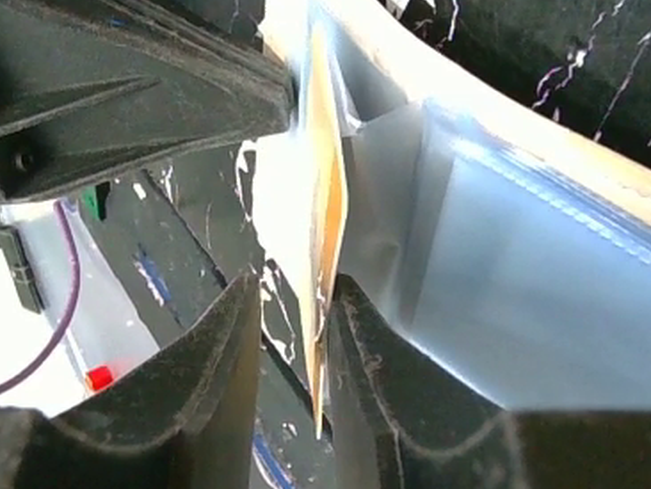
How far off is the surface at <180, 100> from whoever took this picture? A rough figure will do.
Roughly 174 millimeters from the viewpoint.
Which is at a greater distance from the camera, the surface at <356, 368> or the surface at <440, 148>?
I'd go with the surface at <440, 148>.
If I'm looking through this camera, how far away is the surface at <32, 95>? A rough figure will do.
It's about 172 millimeters away.
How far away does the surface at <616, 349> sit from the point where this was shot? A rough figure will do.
Around 117 millimeters.
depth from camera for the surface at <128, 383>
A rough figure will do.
Close to 87 millimeters.
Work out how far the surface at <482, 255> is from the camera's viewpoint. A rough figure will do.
Close to 134 millimeters.
